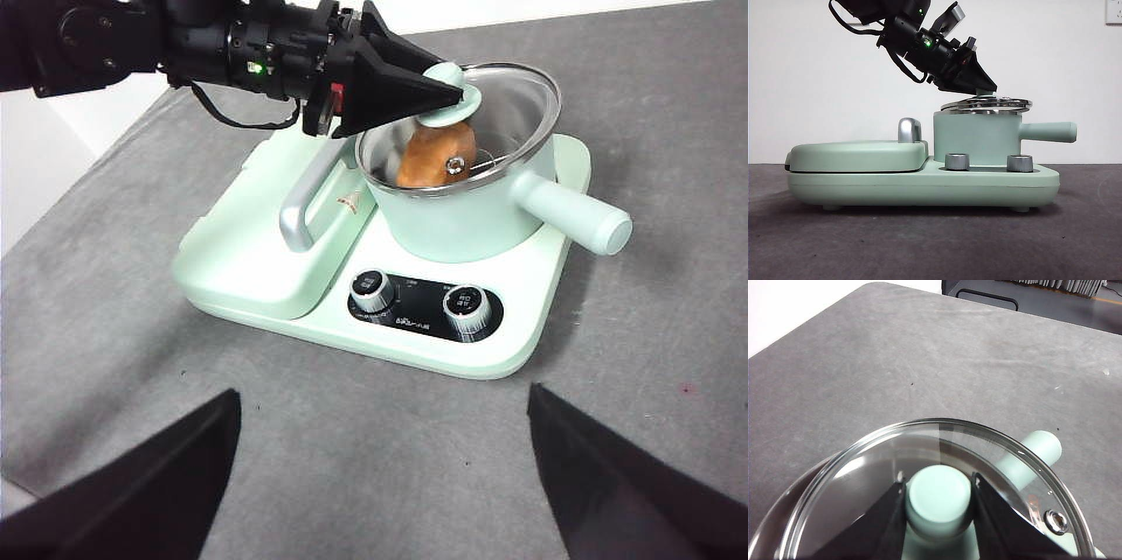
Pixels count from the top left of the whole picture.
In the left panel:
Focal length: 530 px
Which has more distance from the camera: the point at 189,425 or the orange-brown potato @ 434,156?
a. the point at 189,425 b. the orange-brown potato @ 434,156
b. the orange-brown potato @ 434,156
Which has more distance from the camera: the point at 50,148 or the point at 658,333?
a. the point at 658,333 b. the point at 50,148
b. the point at 50,148
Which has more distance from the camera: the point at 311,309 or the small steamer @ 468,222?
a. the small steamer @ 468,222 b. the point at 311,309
b. the point at 311,309
